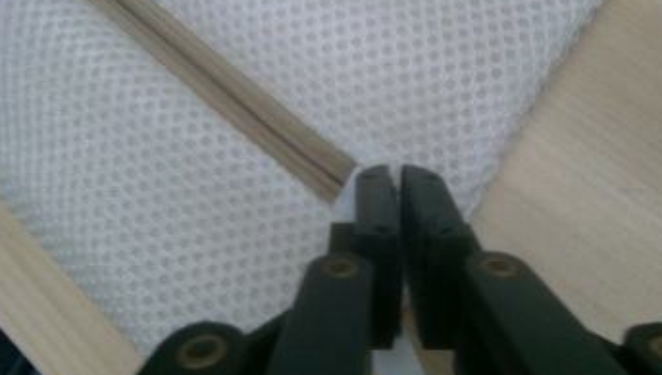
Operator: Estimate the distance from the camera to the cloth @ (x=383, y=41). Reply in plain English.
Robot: It's roughly 9.6 cm from the lens.
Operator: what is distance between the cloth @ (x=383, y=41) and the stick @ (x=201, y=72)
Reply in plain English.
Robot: Close to 4.6 cm.
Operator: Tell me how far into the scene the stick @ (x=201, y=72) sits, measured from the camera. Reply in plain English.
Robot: Somewhere near 10.5 cm.
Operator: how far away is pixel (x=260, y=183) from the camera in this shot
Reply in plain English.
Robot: It's 9.7 cm away.
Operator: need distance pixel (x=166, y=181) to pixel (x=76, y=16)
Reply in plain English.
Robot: Best guess: 5.2 cm.
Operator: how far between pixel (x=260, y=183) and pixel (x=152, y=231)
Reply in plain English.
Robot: Estimated: 2.8 cm.
